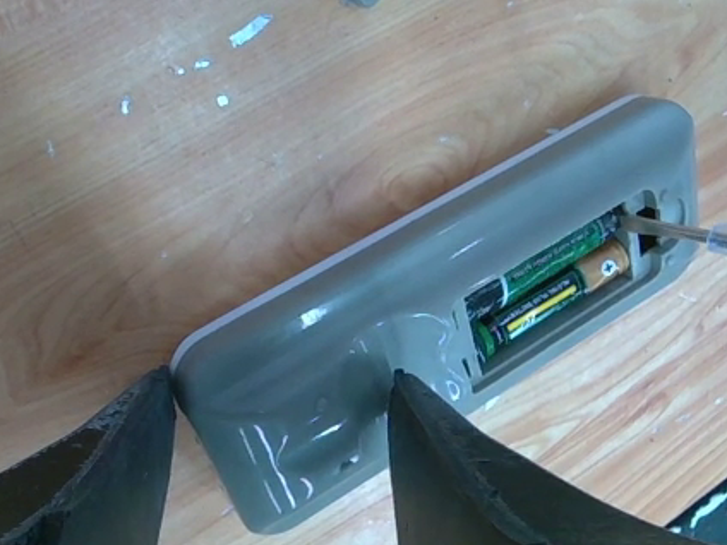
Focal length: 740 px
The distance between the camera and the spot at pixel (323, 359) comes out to 14.3cm.
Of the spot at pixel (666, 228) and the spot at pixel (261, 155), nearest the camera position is the spot at pixel (261, 155).
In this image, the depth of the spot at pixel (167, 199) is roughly 13.6cm.
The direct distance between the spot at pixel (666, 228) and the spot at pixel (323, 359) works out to 8.3cm.
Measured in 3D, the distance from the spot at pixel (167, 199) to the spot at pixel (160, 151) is 0.9cm.
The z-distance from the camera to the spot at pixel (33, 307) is 13.0cm.
